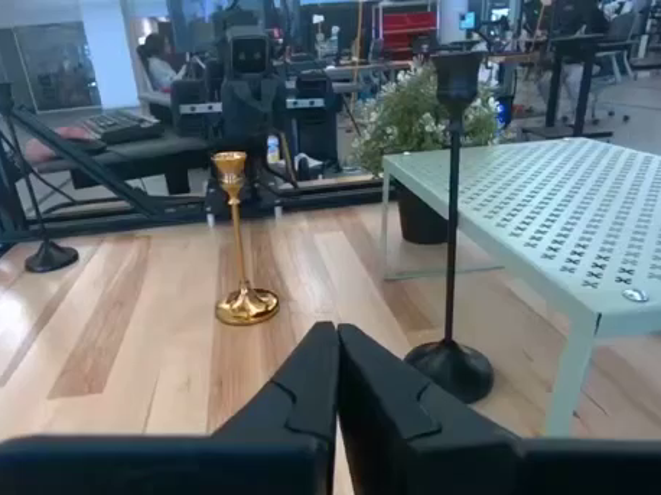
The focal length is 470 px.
Prompt: How far must you still advance to be level with the gold candle stick holder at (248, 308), in inches? A rough figure will do. Leave out the unit.
Response: 13

Prompt: Does the gold candle stick holder sit on the left-hand side of the gripper in this picture?
Response: Yes

